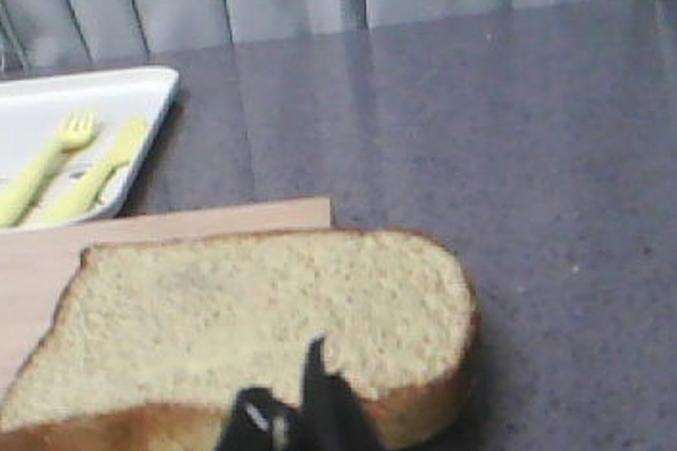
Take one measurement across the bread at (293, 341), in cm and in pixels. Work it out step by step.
Physical span ~ 14.1 cm
Edge pixels: (17, 371), (475, 322)
Span in pixels = sqrt((475 - 17)**2 + (371 - 322)**2) = 461 px
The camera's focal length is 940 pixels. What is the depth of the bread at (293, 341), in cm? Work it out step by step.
Depth = focal length * physical span / span in pixels = 940 * 14.1 / 461 = 28.8 cm
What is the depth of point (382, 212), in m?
0.442
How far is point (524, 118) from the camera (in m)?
0.530
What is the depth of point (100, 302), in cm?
32.4
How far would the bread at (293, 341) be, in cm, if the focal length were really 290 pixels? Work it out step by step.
Depth = focal length * physical span / span in pixels = 290 * 14.1 / 461 = 8.9 cm
